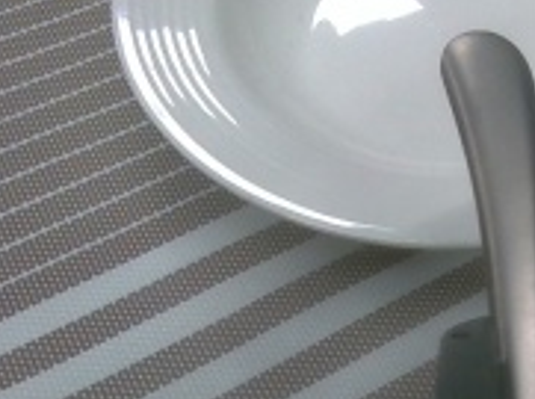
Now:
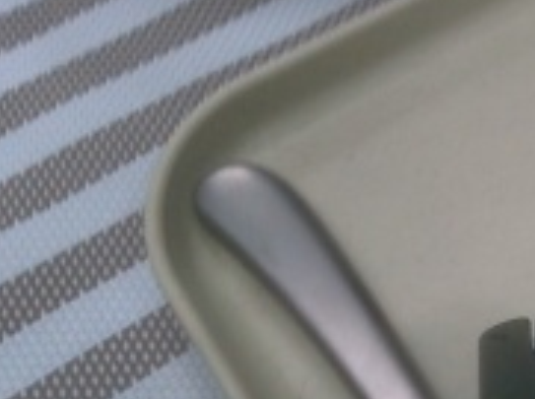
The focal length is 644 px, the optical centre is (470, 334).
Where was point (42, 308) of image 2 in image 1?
out of view
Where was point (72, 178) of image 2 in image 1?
out of view
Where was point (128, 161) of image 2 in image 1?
out of view
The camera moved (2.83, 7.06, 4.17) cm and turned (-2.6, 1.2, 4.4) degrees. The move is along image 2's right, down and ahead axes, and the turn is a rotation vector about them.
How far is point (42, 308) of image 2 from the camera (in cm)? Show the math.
Match in image 1: out of view, so can't triangulate
Estimated depth ≈ 12.6 cm
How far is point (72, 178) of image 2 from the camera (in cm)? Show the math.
Match in image 1: out of view, so can't triangulate
Estimated depth ≈ 13.6 cm
